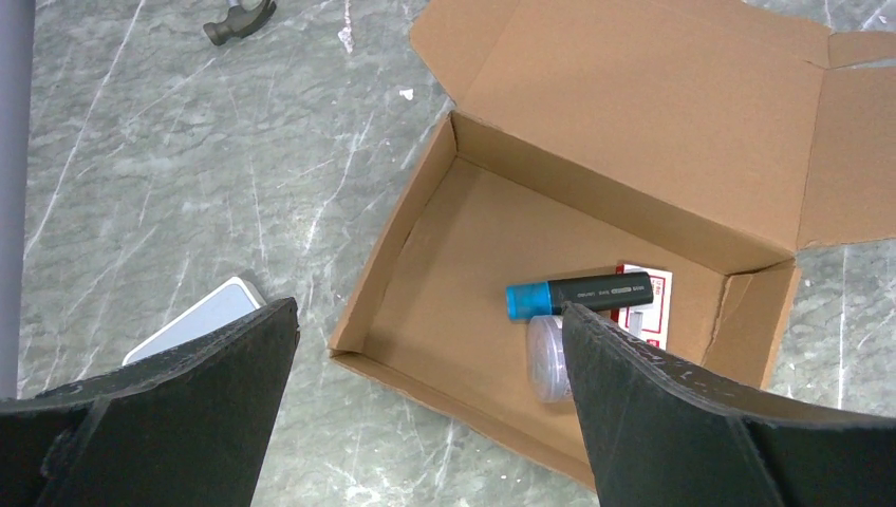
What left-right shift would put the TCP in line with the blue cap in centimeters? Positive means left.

-6.5

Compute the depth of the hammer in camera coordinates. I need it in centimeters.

39.2

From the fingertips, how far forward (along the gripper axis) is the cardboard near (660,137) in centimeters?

19.6

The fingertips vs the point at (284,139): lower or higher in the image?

lower

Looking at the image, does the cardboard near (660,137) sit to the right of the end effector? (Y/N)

Y

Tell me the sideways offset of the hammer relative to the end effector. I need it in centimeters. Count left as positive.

17.3

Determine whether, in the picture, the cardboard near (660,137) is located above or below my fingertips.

above

